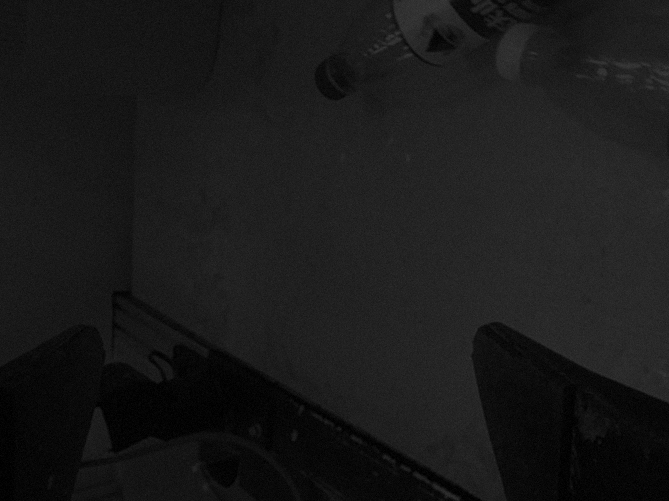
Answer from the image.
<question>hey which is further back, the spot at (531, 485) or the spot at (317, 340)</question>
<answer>Looks like the spot at (317, 340).</answer>
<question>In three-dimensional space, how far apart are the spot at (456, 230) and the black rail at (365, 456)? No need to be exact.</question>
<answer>~21 centimeters</answer>
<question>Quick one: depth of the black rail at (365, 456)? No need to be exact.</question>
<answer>The depth is 53 centimeters.</answer>
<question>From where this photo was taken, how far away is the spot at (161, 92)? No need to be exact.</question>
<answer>Maybe 67 centimeters.</answer>
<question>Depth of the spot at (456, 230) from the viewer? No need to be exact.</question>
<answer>Approximately 45 centimeters.</answer>
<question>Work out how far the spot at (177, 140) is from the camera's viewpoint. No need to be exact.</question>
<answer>Somewhere near 75 centimeters.</answer>
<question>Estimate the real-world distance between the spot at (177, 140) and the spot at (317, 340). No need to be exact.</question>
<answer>I get 32 centimeters.</answer>
